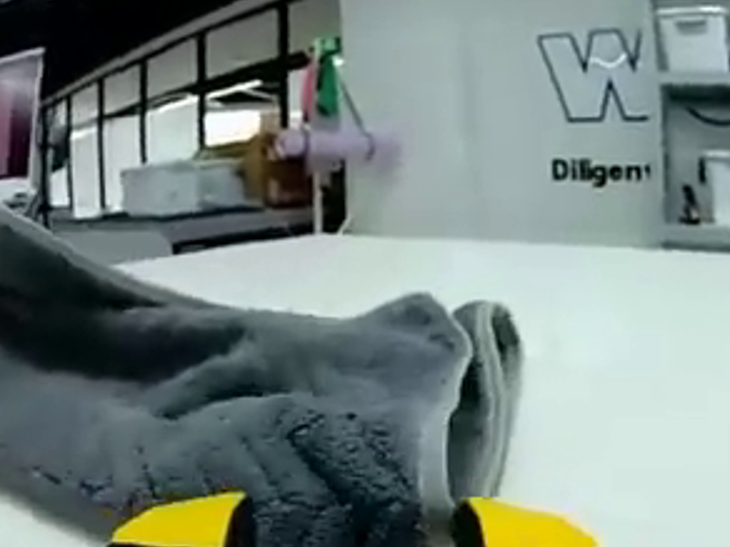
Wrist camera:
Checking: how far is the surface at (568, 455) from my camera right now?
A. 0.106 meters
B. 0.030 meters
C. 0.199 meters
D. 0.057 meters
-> C
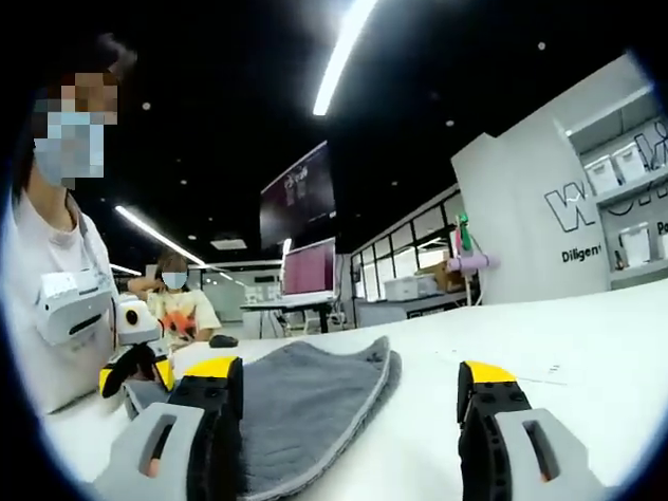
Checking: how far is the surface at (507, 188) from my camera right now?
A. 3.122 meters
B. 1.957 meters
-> B
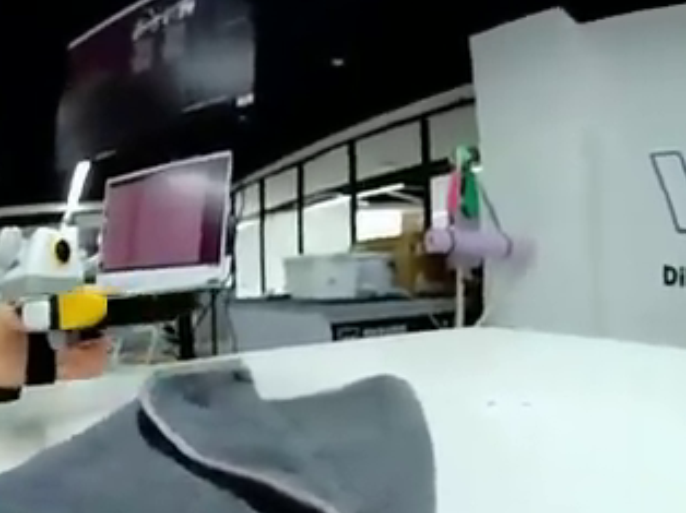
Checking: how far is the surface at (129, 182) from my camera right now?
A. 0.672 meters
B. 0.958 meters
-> B
